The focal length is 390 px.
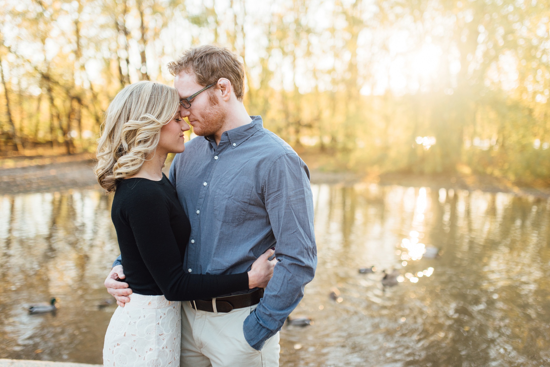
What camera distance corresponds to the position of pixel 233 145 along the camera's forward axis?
1975 millimetres

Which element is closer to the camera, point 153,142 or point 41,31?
point 153,142

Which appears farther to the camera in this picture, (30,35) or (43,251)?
(30,35)

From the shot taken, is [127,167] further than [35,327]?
No

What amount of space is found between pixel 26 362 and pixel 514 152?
19156 millimetres

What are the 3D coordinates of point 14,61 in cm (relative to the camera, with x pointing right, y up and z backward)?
(-1288, 604, -1953)

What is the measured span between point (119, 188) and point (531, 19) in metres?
19.9

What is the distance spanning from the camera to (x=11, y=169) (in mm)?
17156

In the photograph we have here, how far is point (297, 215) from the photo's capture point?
1745mm

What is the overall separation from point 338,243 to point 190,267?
23.4 ft

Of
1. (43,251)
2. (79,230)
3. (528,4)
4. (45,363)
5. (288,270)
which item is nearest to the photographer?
(288,270)

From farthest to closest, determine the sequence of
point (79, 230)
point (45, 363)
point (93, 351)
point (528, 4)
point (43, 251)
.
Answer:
point (528, 4), point (79, 230), point (43, 251), point (93, 351), point (45, 363)

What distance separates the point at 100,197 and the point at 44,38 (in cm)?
1027

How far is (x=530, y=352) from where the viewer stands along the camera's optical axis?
472 centimetres

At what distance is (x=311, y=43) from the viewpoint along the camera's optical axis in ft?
79.1

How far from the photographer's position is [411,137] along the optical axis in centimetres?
1773

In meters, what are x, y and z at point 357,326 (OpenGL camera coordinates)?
(1.09, -1.90, -5.25)

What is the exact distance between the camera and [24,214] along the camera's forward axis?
35.2 ft

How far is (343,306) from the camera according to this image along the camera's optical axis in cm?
577

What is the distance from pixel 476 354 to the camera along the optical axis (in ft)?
15.3

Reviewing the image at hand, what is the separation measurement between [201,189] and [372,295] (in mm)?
4931

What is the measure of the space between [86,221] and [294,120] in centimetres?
1753

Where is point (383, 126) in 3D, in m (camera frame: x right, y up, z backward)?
(5.21, 2.74, -18.98)
